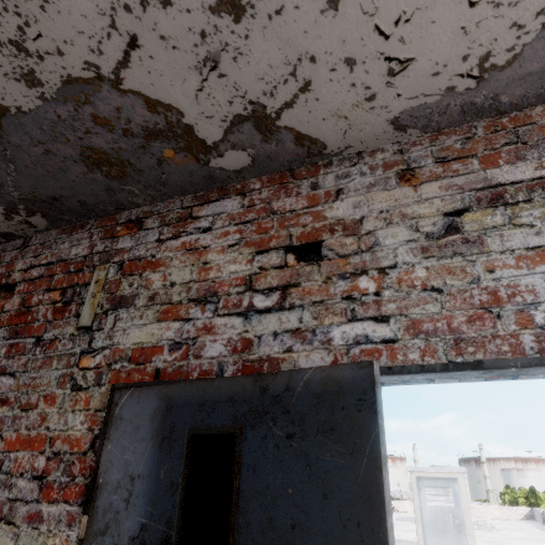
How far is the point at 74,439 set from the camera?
1.71 metres

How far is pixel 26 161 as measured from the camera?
1.96 m

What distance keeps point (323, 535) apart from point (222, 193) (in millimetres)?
1547

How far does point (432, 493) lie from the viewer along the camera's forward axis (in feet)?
34.5

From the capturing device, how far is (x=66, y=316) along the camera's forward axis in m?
2.09

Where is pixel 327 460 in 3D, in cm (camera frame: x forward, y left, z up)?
(112, -16, -53)

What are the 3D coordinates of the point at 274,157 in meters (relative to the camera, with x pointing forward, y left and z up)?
(1.89, -0.01, 0.54)

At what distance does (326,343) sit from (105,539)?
3.51 feet

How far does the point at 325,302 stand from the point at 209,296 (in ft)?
1.77

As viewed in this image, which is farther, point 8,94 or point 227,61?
point 8,94

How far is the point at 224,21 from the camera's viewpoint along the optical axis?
1334 mm

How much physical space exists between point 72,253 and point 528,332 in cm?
226

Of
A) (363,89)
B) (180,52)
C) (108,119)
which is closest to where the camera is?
(180,52)

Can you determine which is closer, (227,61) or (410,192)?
(227,61)

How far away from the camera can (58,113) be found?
66.6 inches

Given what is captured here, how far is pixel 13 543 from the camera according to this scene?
160cm

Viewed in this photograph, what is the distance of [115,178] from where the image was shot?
6.74ft

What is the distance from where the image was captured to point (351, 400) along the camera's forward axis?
1.16m

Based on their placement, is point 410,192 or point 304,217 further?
point 304,217

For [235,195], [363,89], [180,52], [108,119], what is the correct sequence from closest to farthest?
[180,52] → [363,89] → [108,119] → [235,195]

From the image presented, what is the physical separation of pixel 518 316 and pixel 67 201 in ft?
7.34

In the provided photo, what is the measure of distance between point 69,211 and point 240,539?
1962 millimetres

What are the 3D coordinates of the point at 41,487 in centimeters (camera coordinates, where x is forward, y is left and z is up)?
(167, 98, -91)
